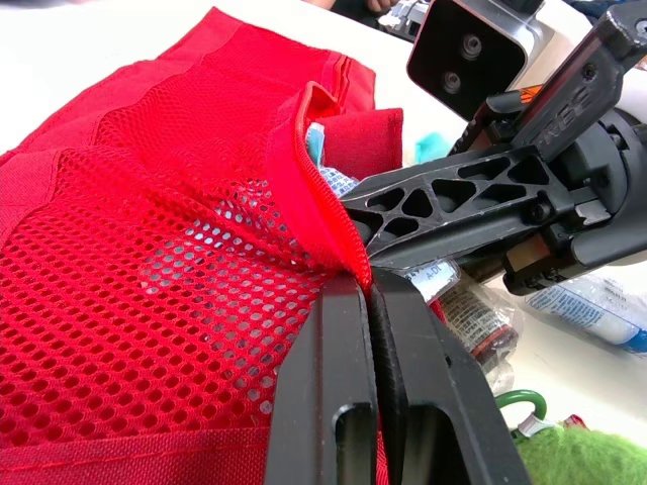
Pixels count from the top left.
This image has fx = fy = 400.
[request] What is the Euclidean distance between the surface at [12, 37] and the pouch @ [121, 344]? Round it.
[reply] 30 centimetres
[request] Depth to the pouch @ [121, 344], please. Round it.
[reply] 10 centimetres
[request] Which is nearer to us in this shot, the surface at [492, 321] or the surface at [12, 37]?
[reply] the surface at [492, 321]
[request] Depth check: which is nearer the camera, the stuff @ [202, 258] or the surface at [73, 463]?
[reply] the surface at [73, 463]
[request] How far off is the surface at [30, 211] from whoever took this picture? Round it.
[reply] 14 centimetres
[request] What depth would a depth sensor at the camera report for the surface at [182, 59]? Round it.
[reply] 32 centimetres
